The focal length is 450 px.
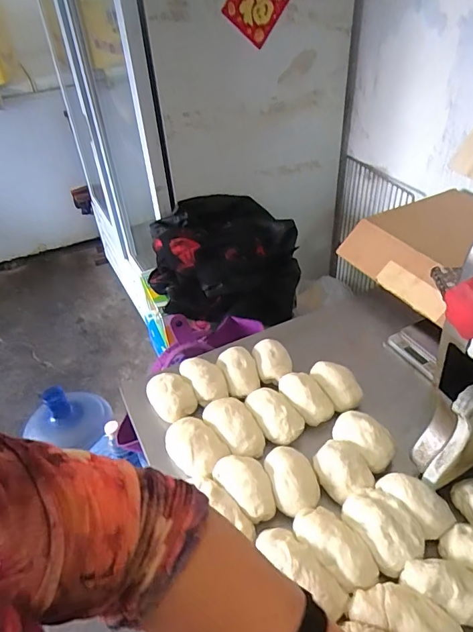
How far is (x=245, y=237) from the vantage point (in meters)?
1.080

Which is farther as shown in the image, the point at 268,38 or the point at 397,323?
the point at 268,38

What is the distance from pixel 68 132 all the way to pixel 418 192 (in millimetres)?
1565

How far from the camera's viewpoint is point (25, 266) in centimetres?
235.4

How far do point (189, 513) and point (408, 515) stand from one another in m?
0.285

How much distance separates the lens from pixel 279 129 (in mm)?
1160

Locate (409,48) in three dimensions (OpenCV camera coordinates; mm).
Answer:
(409, -631, 1053)

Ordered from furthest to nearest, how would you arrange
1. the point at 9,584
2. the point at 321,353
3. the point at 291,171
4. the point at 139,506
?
the point at 291,171 > the point at 321,353 > the point at 139,506 > the point at 9,584

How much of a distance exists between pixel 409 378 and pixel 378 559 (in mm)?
293

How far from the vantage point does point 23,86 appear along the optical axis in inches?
72.78

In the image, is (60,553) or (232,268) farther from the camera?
(232,268)

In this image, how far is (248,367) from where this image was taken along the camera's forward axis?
0.672 meters

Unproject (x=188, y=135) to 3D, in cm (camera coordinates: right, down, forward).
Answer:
(-11.1, -41.7, 103.4)

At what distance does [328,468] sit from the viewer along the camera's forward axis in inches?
20.81

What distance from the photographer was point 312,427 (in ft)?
2.055

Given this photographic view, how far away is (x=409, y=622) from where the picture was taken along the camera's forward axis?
405mm

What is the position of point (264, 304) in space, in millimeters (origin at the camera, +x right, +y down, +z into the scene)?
(66, -26, 1036)

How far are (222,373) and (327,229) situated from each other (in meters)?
0.915

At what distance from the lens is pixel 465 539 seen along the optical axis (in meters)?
0.462

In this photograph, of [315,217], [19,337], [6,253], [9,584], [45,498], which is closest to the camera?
[9,584]

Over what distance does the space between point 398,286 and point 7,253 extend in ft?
7.135

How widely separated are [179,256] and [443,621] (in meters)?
0.793

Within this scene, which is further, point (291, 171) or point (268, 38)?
point (291, 171)
